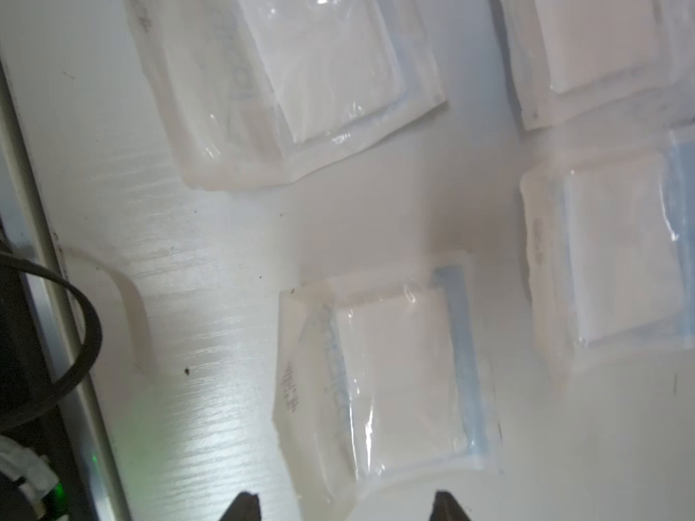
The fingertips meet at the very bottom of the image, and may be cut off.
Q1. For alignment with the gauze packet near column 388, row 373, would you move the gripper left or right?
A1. right

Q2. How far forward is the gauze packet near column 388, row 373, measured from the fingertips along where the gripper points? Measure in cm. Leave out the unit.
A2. 7.2

